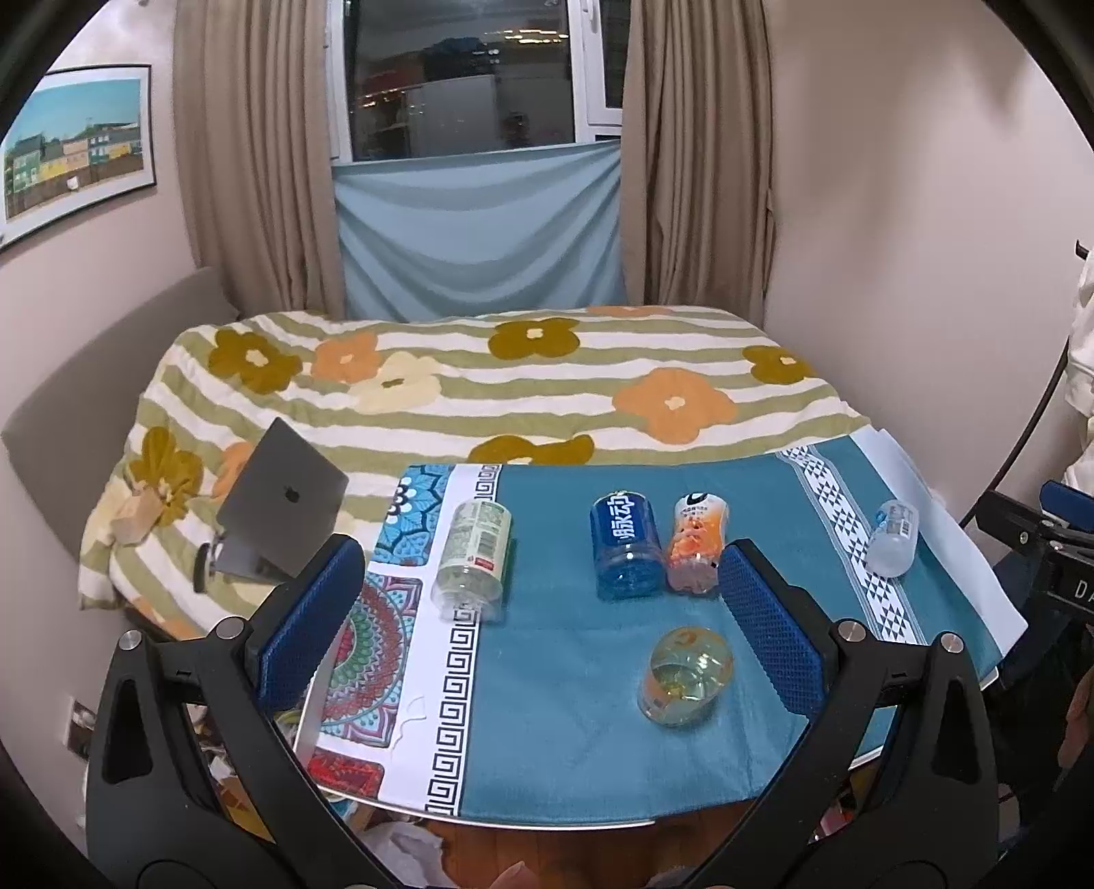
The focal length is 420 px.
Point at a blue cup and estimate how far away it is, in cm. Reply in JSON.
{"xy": [626, 546], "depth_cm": 35.1}
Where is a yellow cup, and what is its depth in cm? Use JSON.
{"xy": [686, 675], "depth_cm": 23.6}
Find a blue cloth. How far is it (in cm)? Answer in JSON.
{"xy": [561, 712], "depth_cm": 28.2}
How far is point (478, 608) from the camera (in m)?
0.36
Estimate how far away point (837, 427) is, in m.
0.75
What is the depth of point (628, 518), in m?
0.38
